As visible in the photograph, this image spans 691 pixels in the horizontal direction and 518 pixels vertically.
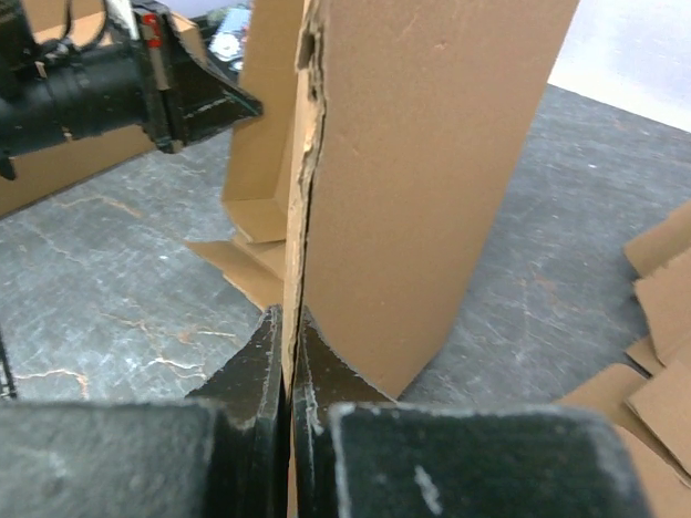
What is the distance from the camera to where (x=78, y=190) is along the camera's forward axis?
55.2cm

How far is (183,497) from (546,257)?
1.484 feet

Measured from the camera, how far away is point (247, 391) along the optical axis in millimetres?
80

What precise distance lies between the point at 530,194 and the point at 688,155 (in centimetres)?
17.5

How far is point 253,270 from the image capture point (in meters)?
0.42

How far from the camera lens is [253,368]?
9.2cm

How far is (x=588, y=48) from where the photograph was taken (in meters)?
0.63

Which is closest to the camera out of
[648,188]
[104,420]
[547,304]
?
[104,420]

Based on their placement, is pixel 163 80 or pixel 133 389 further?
pixel 133 389

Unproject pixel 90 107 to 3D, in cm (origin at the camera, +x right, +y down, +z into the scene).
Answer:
(-17.0, -10.1, 30.2)

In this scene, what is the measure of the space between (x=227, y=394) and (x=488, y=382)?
0.31 metres

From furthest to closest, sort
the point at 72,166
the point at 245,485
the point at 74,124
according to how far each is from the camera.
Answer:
1. the point at 72,166
2. the point at 74,124
3. the point at 245,485

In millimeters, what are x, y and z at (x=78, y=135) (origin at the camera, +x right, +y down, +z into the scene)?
(-184, -85, 311)

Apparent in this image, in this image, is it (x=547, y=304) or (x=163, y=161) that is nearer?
(x=547, y=304)

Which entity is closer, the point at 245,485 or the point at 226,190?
the point at 245,485

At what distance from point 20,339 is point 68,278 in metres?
0.07

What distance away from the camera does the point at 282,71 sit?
15.27 inches

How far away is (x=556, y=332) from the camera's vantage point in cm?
38.5

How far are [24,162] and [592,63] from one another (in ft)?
2.31

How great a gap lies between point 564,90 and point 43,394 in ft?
2.22

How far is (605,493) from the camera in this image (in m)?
0.03

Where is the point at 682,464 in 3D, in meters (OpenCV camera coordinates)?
(0.198, 0.122, 0.305)

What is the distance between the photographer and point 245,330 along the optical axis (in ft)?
1.30
